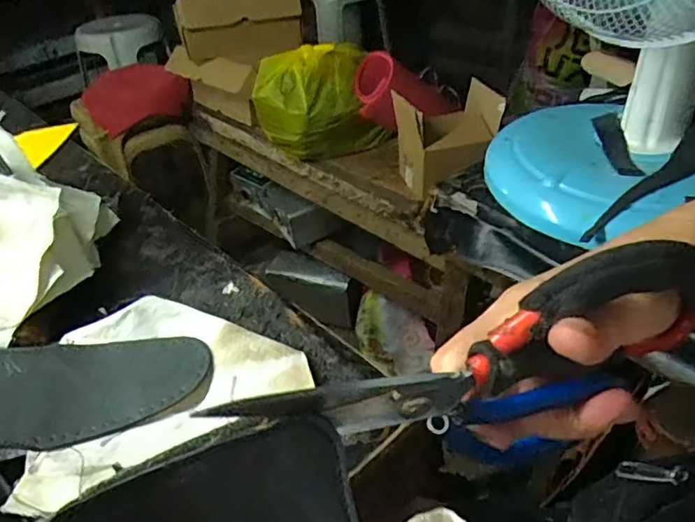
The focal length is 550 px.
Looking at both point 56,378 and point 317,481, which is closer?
point 317,481

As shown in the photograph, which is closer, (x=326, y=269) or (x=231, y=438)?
(x=231, y=438)

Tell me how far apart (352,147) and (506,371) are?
0.964 meters

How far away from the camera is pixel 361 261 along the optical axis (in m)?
1.267

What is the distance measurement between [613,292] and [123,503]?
6.40 inches

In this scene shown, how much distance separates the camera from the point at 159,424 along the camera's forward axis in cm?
32.5

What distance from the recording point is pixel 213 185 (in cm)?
158.1

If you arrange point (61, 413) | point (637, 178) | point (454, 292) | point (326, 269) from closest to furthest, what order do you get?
point (61, 413) < point (637, 178) < point (454, 292) < point (326, 269)

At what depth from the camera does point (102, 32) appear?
184.4 cm

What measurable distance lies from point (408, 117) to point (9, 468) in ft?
2.568

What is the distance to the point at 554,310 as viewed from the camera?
0.175 metres

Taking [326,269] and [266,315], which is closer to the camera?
[266,315]

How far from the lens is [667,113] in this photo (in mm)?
663

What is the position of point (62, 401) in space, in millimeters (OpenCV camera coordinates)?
(-171, 84, 332)

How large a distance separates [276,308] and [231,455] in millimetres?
235

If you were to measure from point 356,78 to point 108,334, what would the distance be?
33.65 inches

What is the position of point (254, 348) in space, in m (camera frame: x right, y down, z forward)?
(-0.060, 0.056, 0.358)

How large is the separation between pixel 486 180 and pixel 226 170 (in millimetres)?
980

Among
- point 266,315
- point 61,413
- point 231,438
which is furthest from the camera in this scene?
point 266,315

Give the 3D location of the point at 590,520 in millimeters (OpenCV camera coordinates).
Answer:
(152, 162, 345)

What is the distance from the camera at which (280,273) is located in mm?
1366

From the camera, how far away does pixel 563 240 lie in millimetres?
574

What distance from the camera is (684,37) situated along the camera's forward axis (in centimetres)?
43.1
